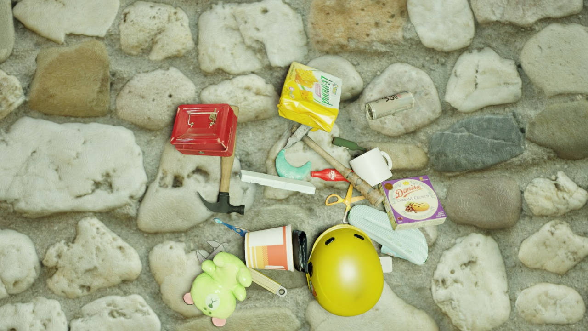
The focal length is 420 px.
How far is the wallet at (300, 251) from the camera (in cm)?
115.0
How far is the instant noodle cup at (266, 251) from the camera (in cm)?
113.1
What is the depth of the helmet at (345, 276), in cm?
110.2
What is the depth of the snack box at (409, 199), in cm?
118.1
